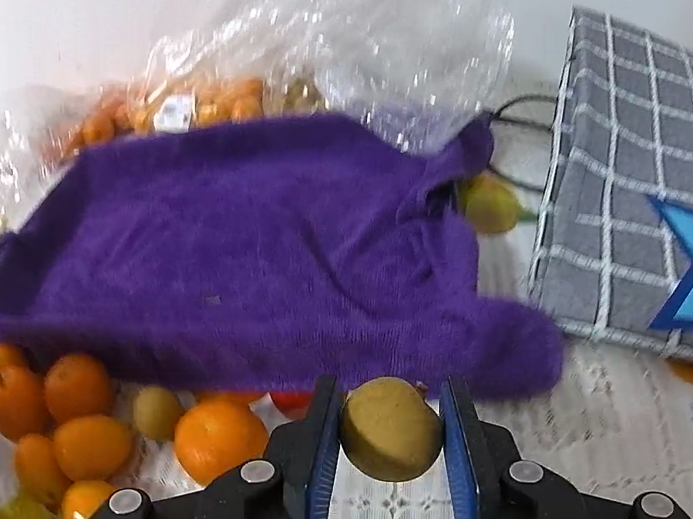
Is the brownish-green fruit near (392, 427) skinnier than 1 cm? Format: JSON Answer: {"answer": false}
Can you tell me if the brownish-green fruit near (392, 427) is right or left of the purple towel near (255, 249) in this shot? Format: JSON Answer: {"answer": "right"}
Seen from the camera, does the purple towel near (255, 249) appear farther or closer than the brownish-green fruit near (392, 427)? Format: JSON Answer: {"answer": "farther"}
